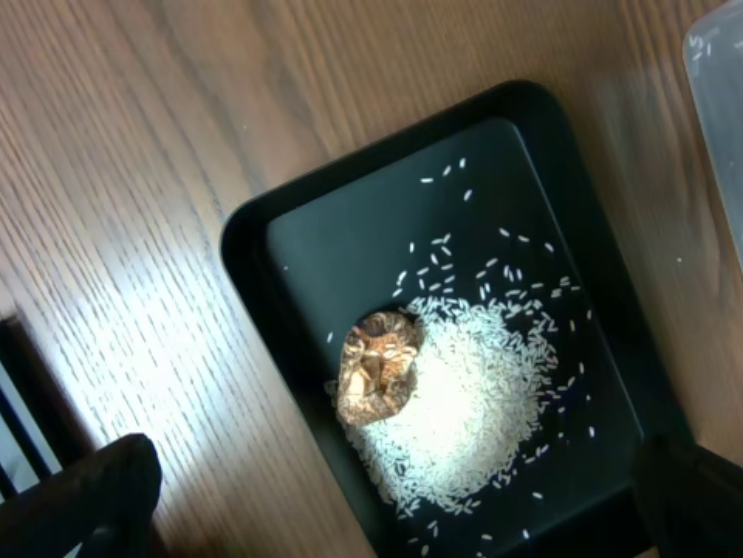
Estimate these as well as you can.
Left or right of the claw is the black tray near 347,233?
Left, judging by the image.
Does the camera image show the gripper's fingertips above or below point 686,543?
The gripper's fingertips appear above point 686,543 in the camera image.
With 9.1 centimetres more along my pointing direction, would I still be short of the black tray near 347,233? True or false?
true
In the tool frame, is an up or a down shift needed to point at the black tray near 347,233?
Move the gripper down.
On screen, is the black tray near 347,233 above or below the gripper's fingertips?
In the picture, the black tray near 347,233 is above the gripper's fingertips.
